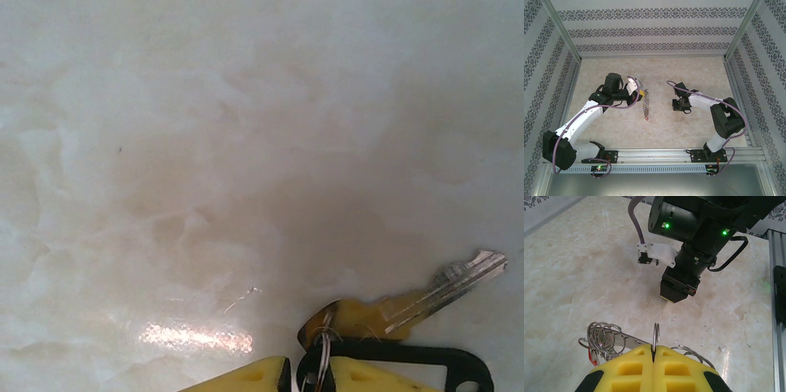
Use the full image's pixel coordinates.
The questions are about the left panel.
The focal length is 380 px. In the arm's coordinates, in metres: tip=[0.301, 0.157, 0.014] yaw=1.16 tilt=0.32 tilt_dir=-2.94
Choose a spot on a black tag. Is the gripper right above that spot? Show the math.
Black tag: at (420, 357)
Spot straight below the gripper: (310, 367)
Offset right in the image ≈ 0.028 m
Offset up in the image ≈ 0.004 m
Image right, in the arm's axes = (cos(yaw), sin(yaw)) = (cos(1.16), sin(1.16)) = (0.399, 0.917)
Image up, in the arm's axes = (-sin(yaw), cos(yaw)) = (-0.917, 0.399)
Move = offset right × image right + offset up × image up = 0.028 × (0.399, 0.917) + 0.004 × (-0.917, 0.399) = (0.008, 0.027) m
Goal = tip + move = (0.301, 0.157) + (0.008, 0.027) = (0.309, 0.184) m
Distance to move = √(0.008² + 0.027²) = 0.028 m
Lined up (within 0.02 m)? 0.028 ≥ 0.02, so no
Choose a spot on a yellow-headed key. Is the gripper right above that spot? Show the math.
Yellow-headed key: at (430, 294)
Spot straight below the gripper: (310, 367)
Offset right in the image ≈ 0.029 m
Offset up in the image ≈ 0.020 m
Image right, in the arm's axes = (cos(yaw), sin(yaw)) = (cos(1.16), sin(1.16)) = (0.399, 0.917)
Image up, in the arm's axes = (-sin(yaw), cos(yaw)) = (-0.917, 0.399)
Move = offset right × image right + offset up × image up = 0.029 × (0.399, 0.917) + 0.020 × (-0.917, 0.399) = (-0.007, 0.035) m
Goal = tip + move = (0.301, 0.157) + (-0.007, 0.035) = (0.294, 0.192) m
Distance to move = √((-0.007)² + 0.035²) = 0.036 m
Lined up (within 0.02 m)? 0.036 ≥ 0.02, so no
